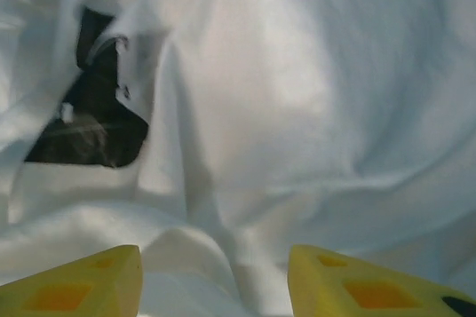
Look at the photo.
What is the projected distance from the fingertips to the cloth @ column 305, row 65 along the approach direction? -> 7.0 centimeters
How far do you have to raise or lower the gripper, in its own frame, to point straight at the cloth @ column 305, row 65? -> 3.5 centimeters up
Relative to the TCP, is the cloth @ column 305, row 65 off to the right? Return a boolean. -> True
